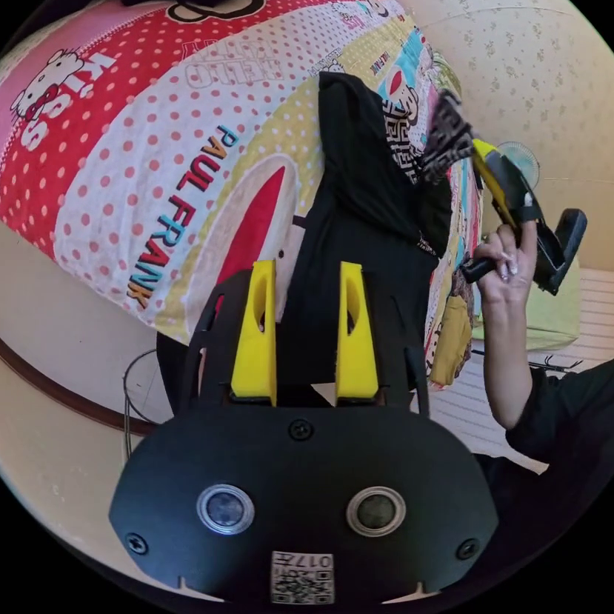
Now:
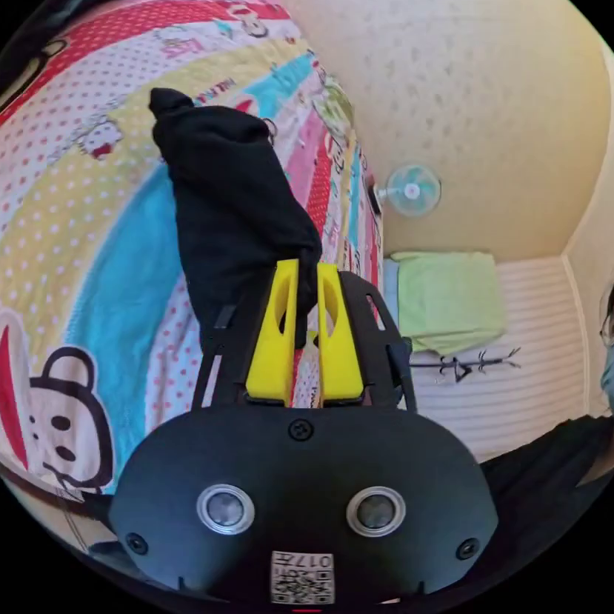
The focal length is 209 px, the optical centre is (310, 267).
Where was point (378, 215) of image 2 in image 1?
[480, 189]
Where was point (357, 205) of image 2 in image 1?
[466, 176]
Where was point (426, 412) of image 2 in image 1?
[486, 402]
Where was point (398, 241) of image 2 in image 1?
[496, 220]
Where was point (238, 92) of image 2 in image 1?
[392, 64]
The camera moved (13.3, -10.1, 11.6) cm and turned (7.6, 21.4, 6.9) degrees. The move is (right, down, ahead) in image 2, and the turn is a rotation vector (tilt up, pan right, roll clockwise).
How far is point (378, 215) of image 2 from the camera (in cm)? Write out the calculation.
Same point in image 1: (480, 189)
Lens distortion: too large to triangulate
Depth ≈ 123.2 cm
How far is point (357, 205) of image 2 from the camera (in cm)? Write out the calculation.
Same point in image 1: (466, 176)
Lens distortion: too large to triangulate
Depth ≈ 88.6 cm
